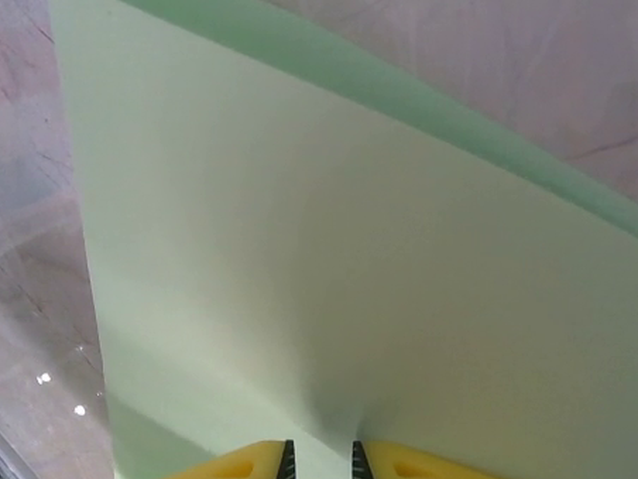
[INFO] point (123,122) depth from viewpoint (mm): 84
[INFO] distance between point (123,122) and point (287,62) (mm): 33
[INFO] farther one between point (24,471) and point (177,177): point (24,471)
